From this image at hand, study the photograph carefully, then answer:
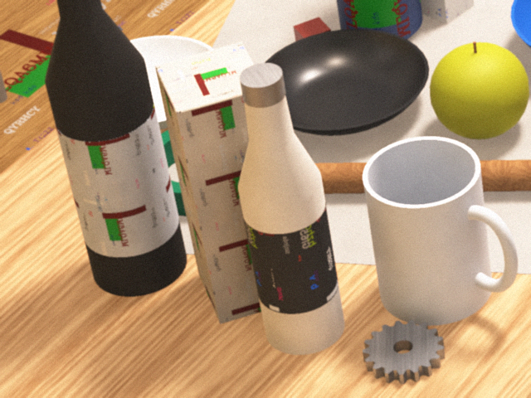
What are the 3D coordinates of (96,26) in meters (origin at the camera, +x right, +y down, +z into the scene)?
(-0.122, -0.125, 1.540)

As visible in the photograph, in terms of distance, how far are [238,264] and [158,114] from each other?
0.970ft

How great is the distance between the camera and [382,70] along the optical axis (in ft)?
6.059

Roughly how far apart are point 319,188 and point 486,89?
254 mm

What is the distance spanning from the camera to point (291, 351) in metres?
1.579

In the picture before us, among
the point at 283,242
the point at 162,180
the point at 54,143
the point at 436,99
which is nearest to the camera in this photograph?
the point at 283,242

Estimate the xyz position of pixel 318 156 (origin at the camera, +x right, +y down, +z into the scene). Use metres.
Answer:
(0.044, -0.036, 1.774)

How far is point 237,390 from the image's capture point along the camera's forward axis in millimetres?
1559

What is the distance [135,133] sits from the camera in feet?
5.179

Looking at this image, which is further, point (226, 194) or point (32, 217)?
point (32, 217)

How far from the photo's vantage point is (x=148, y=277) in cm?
165.1

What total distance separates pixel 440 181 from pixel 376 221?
79 millimetres

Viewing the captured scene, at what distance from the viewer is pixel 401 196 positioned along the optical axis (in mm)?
1608

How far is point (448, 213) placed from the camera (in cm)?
152.4

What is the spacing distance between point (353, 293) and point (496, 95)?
212 millimetres

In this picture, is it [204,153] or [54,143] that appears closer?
[204,153]

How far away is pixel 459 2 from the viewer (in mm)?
1905
